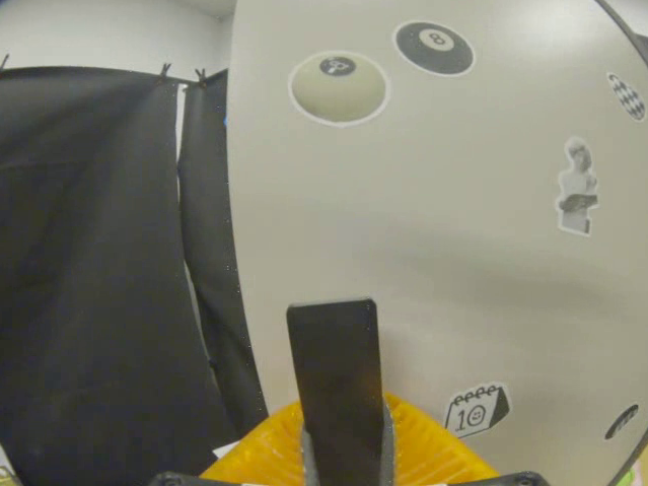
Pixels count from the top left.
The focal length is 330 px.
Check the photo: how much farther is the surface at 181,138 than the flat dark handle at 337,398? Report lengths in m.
0.949m

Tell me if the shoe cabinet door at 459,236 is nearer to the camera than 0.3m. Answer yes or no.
yes

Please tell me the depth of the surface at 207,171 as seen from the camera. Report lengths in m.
1.020m

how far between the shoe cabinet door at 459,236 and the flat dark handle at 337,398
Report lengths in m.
0.110m

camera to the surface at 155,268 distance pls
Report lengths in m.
0.864m

